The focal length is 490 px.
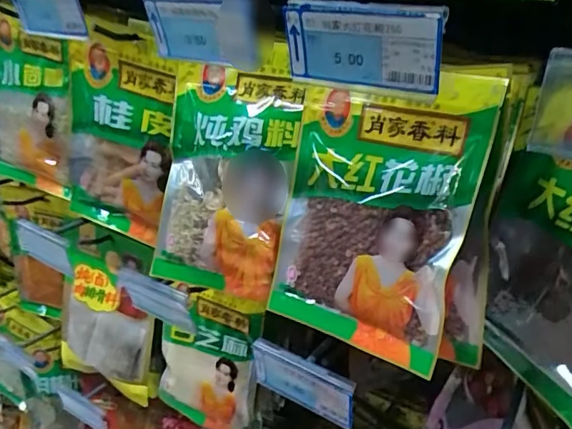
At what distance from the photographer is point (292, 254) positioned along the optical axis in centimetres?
34.6

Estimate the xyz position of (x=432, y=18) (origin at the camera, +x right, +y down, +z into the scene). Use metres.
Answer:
(0.065, -0.087, 0.219)

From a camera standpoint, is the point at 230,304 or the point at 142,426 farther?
the point at 142,426

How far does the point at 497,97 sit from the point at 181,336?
0.40 meters

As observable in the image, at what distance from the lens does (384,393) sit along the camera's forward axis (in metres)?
0.68

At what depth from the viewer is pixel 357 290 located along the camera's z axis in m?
0.31

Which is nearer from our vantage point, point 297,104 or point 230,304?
point 297,104

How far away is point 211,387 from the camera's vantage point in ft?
1.69

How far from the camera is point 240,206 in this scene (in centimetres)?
37.8

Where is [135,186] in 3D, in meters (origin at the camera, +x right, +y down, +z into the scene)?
(-0.147, -0.028, 0.480)

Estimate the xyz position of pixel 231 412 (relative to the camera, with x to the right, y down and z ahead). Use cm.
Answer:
(-5.7, 20.6, 51.1)

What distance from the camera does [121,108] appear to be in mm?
463

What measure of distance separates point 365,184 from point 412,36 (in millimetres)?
102

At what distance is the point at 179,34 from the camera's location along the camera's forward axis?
31.5 centimetres

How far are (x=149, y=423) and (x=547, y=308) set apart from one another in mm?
569

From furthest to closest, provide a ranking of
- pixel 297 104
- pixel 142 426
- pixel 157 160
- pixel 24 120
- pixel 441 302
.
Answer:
pixel 142 426, pixel 24 120, pixel 157 160, pixel 297 104, pixel 441 302

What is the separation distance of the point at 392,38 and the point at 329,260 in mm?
147

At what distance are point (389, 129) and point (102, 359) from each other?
0.48 meters

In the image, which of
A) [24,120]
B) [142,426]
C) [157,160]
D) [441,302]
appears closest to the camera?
[441,302]

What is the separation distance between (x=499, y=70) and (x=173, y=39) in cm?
20.0

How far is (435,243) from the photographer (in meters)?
0.29

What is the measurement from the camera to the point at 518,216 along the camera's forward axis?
0.34 meters

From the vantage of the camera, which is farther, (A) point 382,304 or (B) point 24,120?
(B) point 24,120
